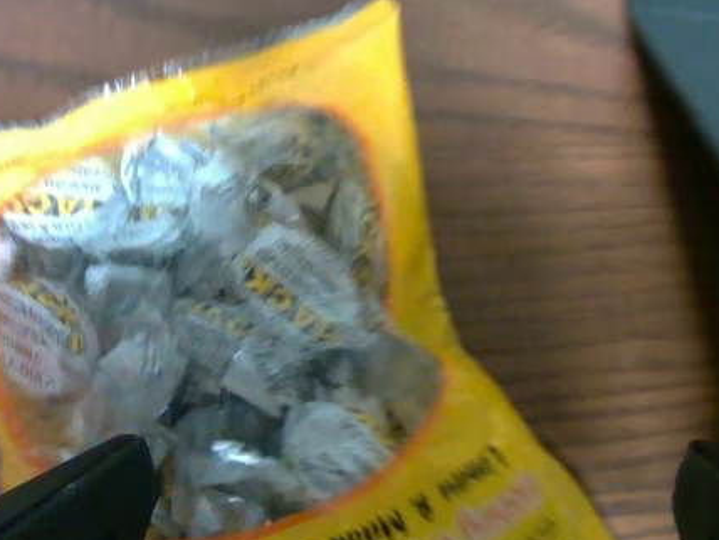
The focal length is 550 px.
Report the depth value at the yellow packet @ 220,323. About 10.0 cm.
Tell me the distance from the viewpoint to the spot at 526,160. About 14.7 cm.
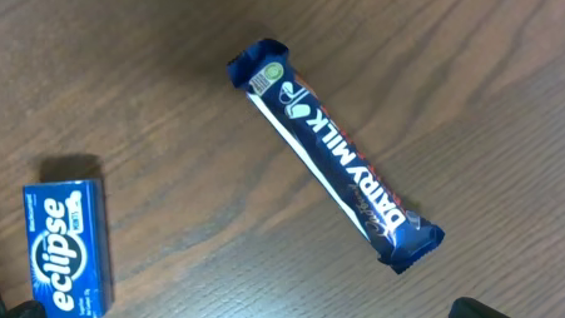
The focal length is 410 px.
Report the depth value at the Dairy Milk bar @ 337,155. About 21.4 cm.
Tell me the distance from the viewpoint to the spot at 53,108. About 23.4 cm.
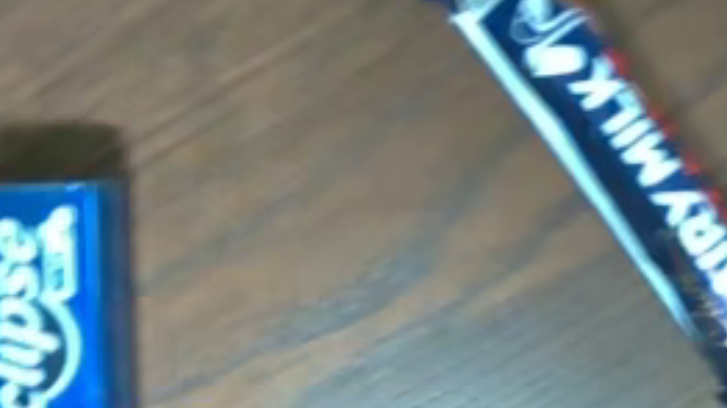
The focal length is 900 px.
Report the depth value at the bar @ 634,187. About 20.6 cm.
Tell me the distance from the viewpoint to the spot at 434,70. About 24.0 cm.
